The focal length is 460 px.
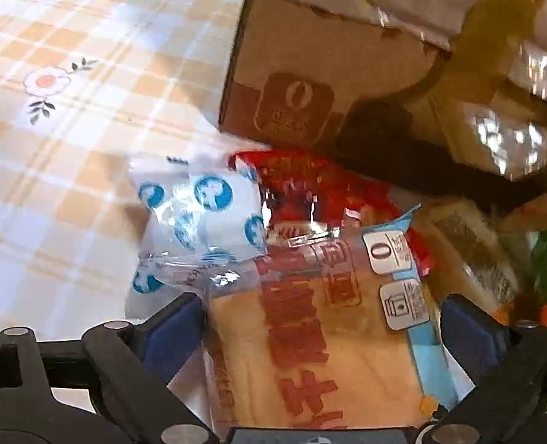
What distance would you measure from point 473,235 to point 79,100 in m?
0.23

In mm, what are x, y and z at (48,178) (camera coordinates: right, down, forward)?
(-113, -20, 209)

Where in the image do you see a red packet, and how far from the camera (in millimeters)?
(311,181), 228 millimeters

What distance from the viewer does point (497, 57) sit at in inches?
7.24

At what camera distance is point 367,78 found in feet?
0.69

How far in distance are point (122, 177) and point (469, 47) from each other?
17.8cm

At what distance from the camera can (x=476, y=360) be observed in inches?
4.18

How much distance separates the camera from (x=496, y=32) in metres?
0.18

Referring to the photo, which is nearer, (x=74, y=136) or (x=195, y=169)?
(x=195, y=169)

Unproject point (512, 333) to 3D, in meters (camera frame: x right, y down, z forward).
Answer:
(0.056, 0.027, 0.096)

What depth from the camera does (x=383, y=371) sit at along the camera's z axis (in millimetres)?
124

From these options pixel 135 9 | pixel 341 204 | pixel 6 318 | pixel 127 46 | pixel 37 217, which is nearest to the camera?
pixel 6 318

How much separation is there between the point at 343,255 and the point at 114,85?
0.19 meters

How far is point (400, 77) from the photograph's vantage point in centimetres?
20.7

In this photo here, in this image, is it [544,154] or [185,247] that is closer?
[185,247]

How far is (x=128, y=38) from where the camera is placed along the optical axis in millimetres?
292

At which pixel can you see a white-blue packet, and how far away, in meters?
(195,219), 0.177 meters

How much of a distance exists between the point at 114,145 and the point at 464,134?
0.18m

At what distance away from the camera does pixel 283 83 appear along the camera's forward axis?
0.727 feet
